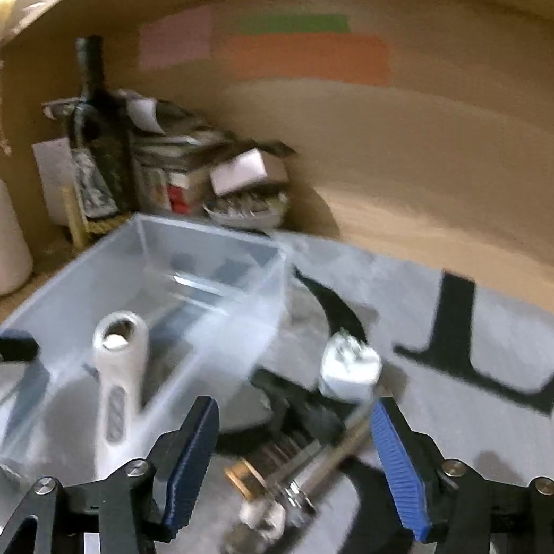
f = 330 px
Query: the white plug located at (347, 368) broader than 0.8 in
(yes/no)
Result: Yes.
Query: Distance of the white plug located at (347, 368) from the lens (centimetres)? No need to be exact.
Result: Somewhere near 22 cm.
